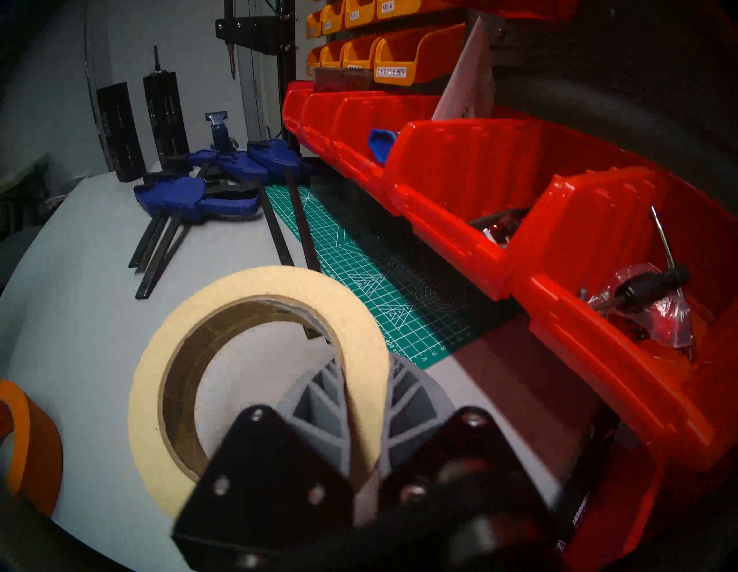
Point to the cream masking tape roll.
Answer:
(256, 383)

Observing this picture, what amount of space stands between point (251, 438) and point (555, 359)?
0.243 m

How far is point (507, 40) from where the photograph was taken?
0.240 meters

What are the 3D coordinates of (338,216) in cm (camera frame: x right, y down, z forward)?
(-3.7, -9.6, 39.5)

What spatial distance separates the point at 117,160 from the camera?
1.543 ft

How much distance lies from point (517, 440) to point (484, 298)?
0.456ft

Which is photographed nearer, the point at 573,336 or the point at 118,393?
the point at 573,336

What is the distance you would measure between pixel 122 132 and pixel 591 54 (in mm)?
719

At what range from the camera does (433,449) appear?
0.065 m

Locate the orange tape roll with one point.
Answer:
[28, 444]

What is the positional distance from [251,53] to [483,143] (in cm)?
223.9

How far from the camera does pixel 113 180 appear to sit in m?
0.514

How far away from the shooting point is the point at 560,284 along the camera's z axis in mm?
112

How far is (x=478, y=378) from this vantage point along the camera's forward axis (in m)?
0.203

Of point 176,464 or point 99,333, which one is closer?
point 176,464

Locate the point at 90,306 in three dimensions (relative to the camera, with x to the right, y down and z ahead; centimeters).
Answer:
(-27.5, 2.3, 23.7)

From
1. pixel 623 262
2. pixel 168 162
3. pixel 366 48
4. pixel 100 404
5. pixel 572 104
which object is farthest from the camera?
pixel 168 162

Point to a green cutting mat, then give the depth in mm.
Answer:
(380, 272), 299 mm

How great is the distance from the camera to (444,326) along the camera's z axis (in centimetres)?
24.2

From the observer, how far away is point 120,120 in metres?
0.430
